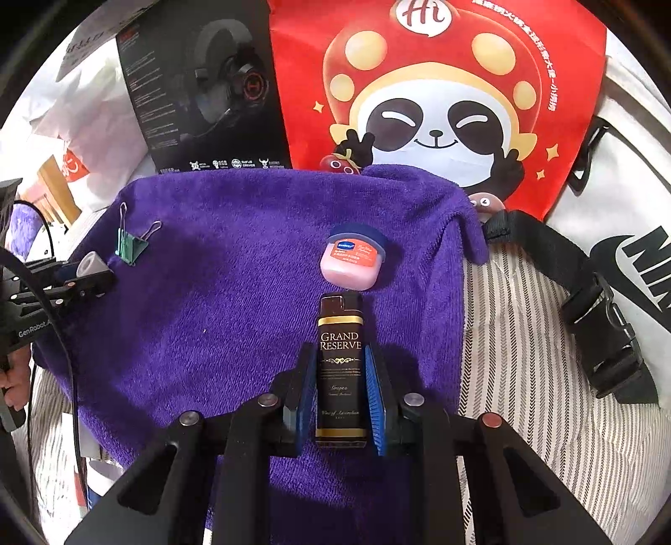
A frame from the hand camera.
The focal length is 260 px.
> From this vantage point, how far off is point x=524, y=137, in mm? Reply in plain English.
Looking through the camera, point x=524, y=137 is about 119 millimetres away.
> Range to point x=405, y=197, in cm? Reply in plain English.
The z-distance from the camera to point x=405, y=197 is 15.4 centimetres.
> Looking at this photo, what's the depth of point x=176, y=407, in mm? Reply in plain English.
Along the camera's viewing axis, point x=176, y=407 is 111 millimetres out.
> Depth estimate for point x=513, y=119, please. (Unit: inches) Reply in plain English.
Point x=513, y=119 sits 4.4 inches from the camera.
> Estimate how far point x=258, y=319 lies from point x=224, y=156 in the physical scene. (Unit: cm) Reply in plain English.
From point x=224, y=156 to point x=258, y=319 it is 18.7 centimetres.
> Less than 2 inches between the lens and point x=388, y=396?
no
